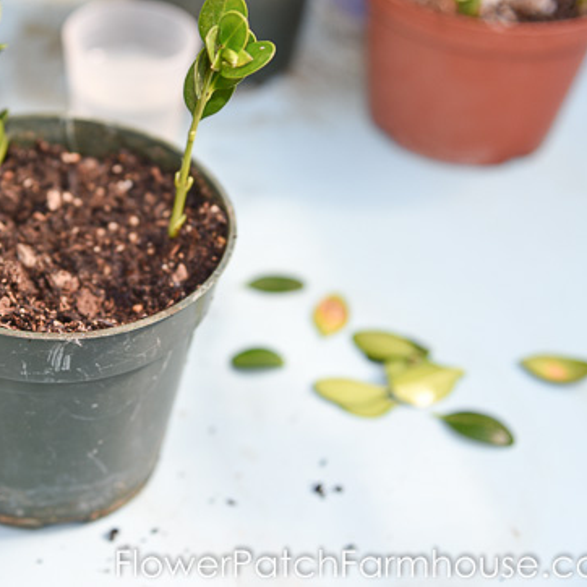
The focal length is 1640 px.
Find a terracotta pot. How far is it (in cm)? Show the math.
Location: (469, 57)
Endpoints: (368, 41), (576, 70)
Size in pixels = √((576 − 368)² + (70 − 41)²) = 210 px
Physical size ≈ 7.9 cm
Distance = focal length × physical size ÷ size in pixels = 1640 × 7.9 ÷ 210 = 61.7 cm
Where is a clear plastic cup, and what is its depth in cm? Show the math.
Location: (130, 62)
Endpoints: (89, 4), (180, 138)
Size in pixels = √((180 − 89)² + (138 − 4)²) = 162 px
Physical size ≈ 6.3 cm
Distance = focal length × physical size ÷ size in pixels = 1640 × 6.3 ÷ 162 = 63.8 cm
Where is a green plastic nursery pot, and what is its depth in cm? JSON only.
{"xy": [47, 383], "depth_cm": 44.7}
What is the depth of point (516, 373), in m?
0.547
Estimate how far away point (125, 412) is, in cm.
46.6
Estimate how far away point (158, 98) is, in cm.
62.6
